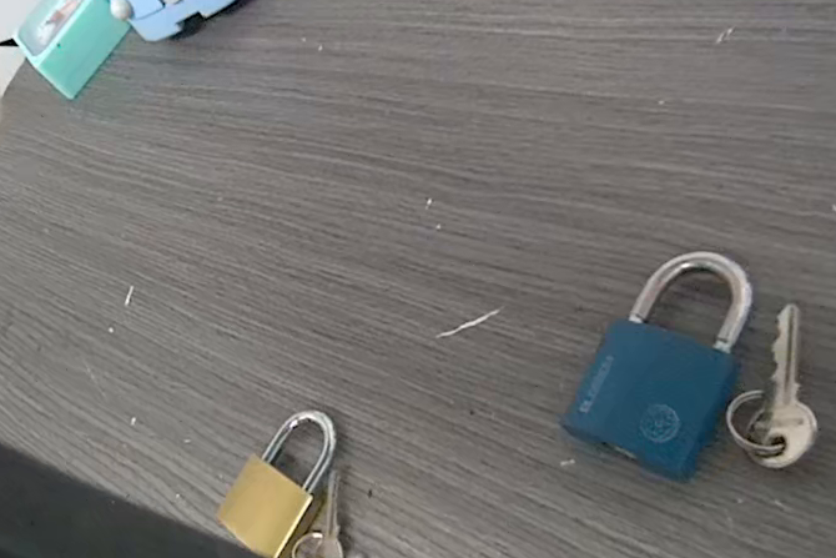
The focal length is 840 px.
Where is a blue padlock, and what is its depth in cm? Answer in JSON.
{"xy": [654, 395], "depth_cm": 23.3}
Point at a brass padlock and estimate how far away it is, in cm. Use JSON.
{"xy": [271, 503], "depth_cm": 29.8}
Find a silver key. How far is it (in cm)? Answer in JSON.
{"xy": [779, 436], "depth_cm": 22.0}
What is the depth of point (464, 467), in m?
0.27
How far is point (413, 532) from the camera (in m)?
0.27
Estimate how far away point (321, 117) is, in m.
0.38
